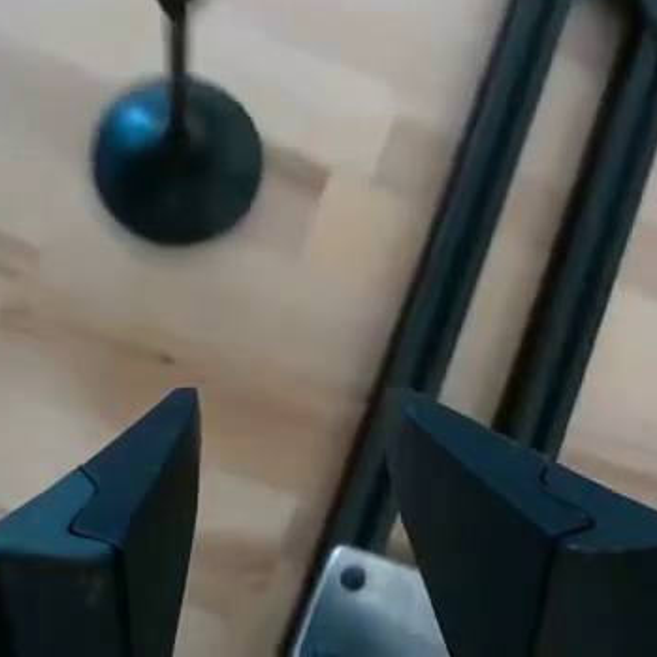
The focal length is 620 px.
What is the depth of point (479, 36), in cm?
26.4
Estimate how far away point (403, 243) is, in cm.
25.7
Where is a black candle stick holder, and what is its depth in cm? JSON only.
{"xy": [177, 147], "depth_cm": 23.3}
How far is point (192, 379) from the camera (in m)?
0.247
